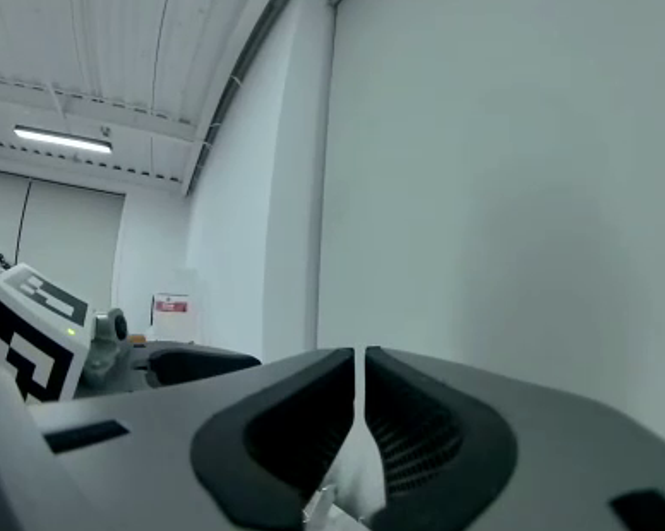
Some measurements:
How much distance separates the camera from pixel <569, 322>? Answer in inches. 9.9
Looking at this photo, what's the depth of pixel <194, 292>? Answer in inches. 56.2
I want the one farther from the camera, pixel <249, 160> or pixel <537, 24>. pixel <249, 160>
